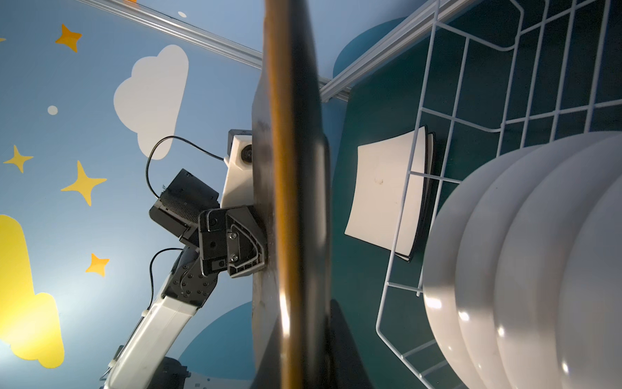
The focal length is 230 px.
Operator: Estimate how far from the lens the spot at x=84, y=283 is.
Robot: around 0.643 m
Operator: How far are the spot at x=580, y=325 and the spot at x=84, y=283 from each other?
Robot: around 0.932 m
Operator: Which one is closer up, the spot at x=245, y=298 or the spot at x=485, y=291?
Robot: the spot at x=485, y=291
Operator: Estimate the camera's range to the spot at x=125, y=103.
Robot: around 0.628 m
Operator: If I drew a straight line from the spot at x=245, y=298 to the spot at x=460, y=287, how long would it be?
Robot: around 0.759 m
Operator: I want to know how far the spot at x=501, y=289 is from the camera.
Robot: around 0.141 m
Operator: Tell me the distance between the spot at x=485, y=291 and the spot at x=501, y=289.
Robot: around 0.011 m
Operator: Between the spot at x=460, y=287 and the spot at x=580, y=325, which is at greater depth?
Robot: the spot at x=460, y=287
